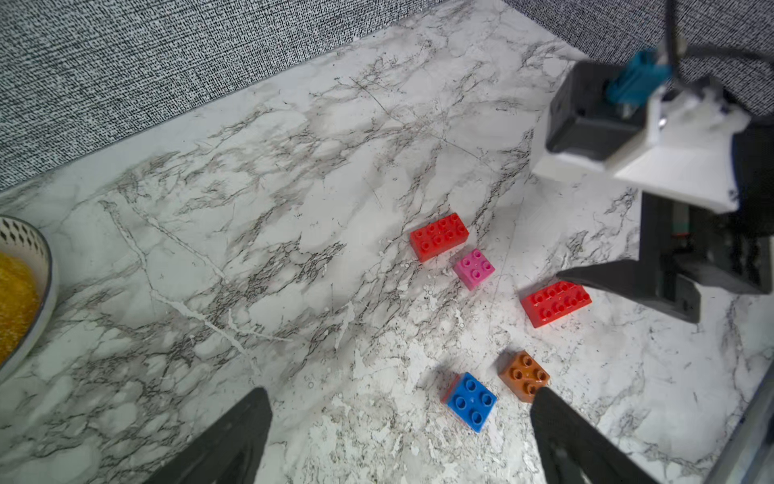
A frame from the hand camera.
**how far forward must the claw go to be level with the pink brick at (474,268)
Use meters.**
0.188 m

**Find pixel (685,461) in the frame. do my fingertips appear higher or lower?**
Higher

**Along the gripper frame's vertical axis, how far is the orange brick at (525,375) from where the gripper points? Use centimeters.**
Down: 12.5 cm

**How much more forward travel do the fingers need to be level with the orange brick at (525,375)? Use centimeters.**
11.2 cm

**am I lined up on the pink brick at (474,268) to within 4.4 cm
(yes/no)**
No

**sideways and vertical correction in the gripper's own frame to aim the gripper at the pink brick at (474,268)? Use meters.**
Right: 0.085 m, down: 0.063 m

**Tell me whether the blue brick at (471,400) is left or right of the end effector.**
Right

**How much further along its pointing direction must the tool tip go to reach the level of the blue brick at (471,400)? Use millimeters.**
85 mm

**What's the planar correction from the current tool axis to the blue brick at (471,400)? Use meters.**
Right: 0.064 m, down: 0.122 m

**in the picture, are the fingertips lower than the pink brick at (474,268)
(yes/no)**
Yes

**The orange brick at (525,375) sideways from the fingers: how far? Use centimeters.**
Right: 12.1 cm

